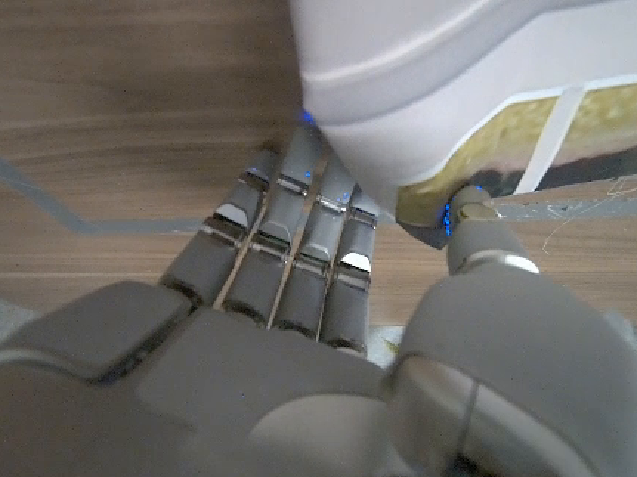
> Estimate depth: the spot at pixel (120, 247).
Around 27.5 centimetres.
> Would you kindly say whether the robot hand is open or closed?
It is open.
> i need the depth for the spot at (464, 80)
Around 10.9 centimetres.
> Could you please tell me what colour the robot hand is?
The robot hand is grey.
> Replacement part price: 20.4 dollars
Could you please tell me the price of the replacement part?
20.4 dollars
> Please report the distance between the lens and the spot at pixel (315, 59).
Around 10.5 centimetres.
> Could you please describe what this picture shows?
A grey robot hand with extended fingers is next to a pale, smooth object with a yellowish and dark lower section, above a brown wood-grain surface marked with grey lines.
> Next, the distance between the spot at (464, 80) and the spot at pixel (141, 62).
Around 12.6 centimetres.
